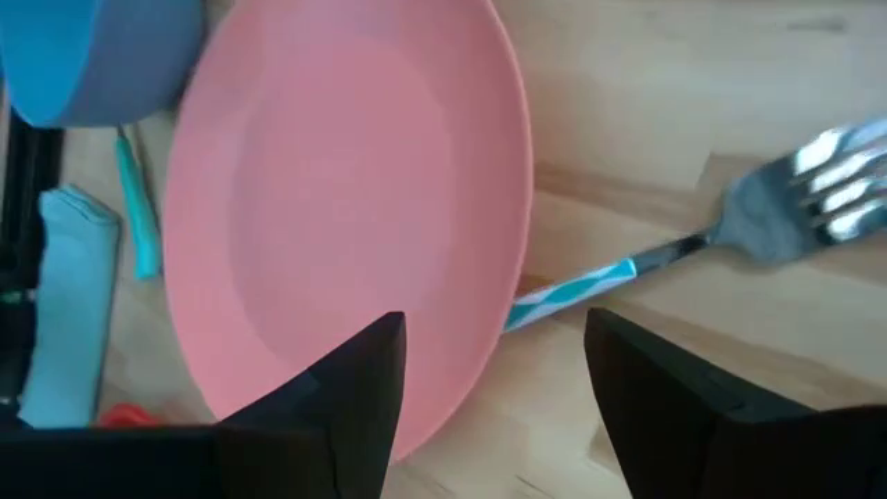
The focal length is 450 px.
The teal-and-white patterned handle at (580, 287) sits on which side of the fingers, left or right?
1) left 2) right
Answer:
2) right
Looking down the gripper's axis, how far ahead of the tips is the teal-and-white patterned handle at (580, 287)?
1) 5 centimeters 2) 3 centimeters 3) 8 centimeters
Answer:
1) 5 centimeters
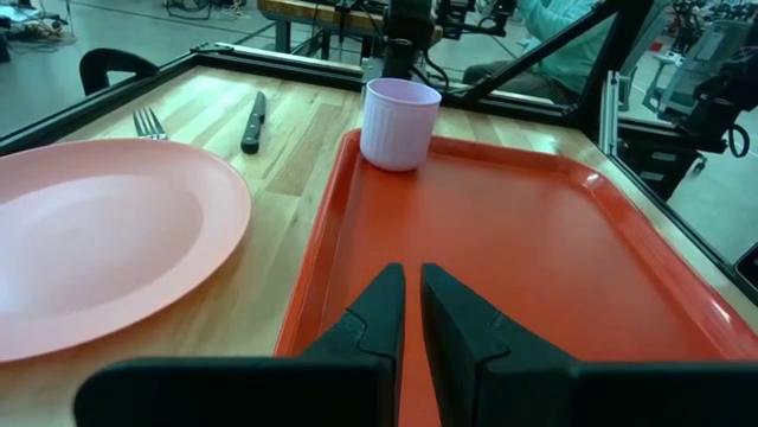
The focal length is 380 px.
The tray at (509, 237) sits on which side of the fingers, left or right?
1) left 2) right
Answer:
2) right
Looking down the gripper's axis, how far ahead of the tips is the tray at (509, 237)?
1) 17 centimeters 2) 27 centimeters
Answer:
2) 27 centimeters
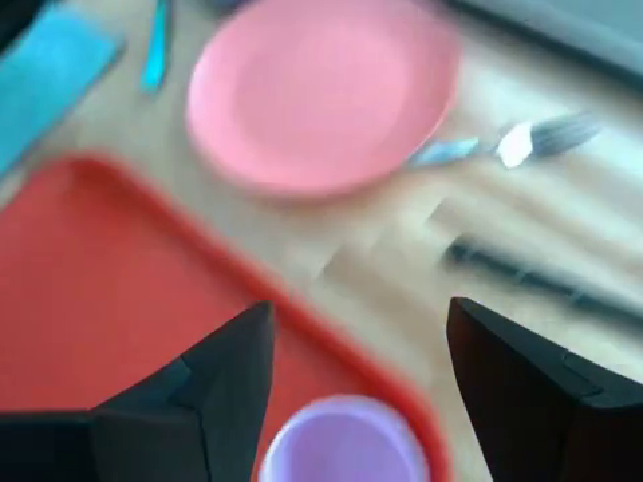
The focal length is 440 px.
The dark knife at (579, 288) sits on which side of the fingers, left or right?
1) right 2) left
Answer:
1) right
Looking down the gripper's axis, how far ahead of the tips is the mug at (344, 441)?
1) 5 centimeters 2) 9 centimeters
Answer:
2) 9 centimeters
